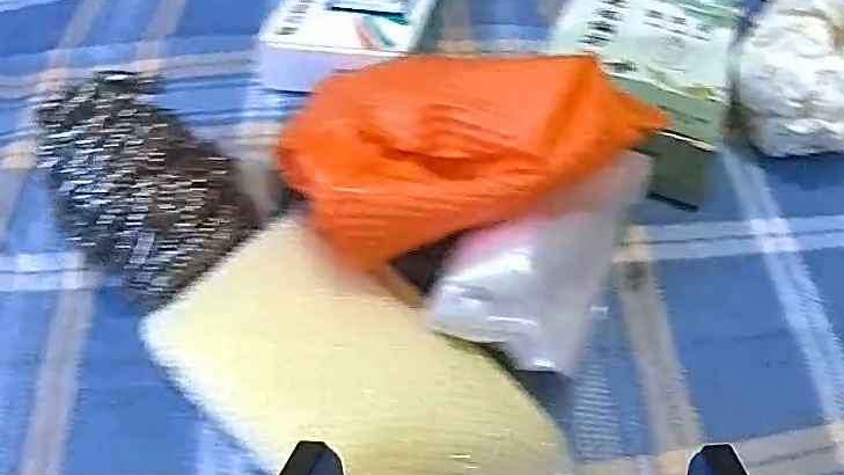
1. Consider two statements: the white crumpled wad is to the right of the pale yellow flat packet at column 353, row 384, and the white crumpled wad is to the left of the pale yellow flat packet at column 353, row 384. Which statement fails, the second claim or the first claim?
the second claim
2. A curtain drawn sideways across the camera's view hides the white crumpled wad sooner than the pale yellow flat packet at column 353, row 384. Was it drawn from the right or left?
right
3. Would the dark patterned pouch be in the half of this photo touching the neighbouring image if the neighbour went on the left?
yes
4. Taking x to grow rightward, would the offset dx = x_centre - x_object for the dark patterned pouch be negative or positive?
positive
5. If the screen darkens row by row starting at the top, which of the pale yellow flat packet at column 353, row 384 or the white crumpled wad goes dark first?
the white crumpled wad
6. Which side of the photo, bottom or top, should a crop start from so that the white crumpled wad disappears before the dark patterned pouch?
top
